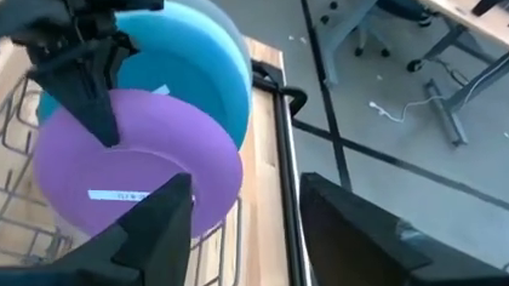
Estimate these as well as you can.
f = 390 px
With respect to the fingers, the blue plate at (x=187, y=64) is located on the left.
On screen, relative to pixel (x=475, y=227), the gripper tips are higher.
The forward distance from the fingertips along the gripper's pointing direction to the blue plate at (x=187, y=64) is 13.8 inches.
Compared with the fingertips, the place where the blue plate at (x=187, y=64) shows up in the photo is higher.
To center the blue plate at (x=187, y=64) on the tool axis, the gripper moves 1.4 inches left and 1.7 inches down.
